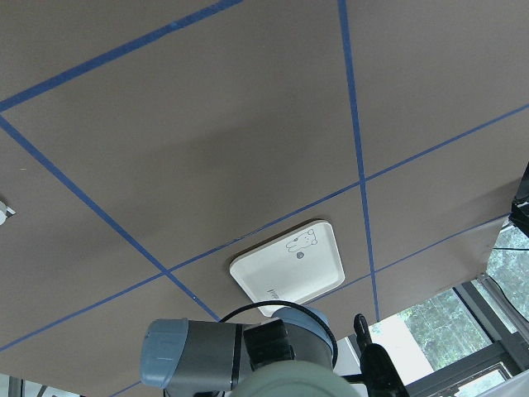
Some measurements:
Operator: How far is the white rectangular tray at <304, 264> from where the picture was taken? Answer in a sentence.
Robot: Seen from the camera, the white rectangular tray at <304, 264> lies at a depth of 33.6 inches.
